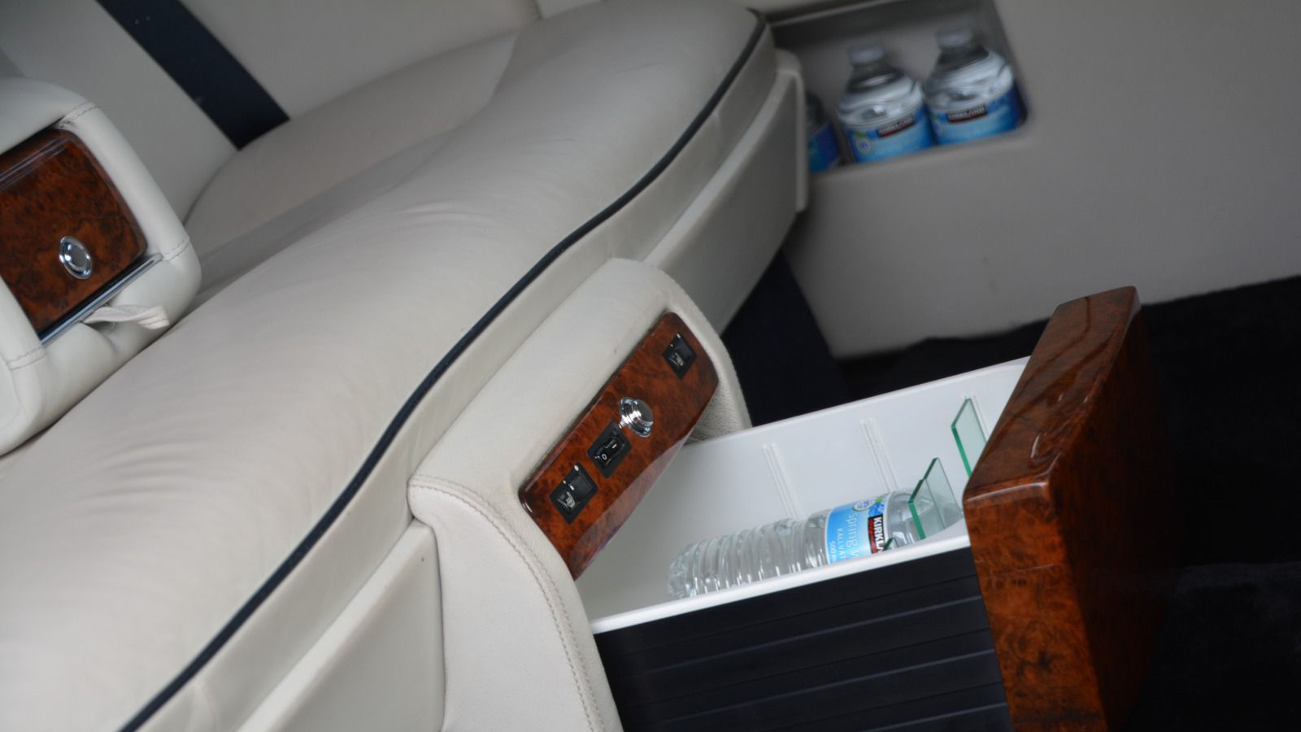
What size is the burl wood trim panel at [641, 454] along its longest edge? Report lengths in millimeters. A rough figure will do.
159

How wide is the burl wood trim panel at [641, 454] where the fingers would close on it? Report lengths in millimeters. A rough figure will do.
63

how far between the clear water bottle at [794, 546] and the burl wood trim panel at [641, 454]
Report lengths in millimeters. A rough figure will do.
123

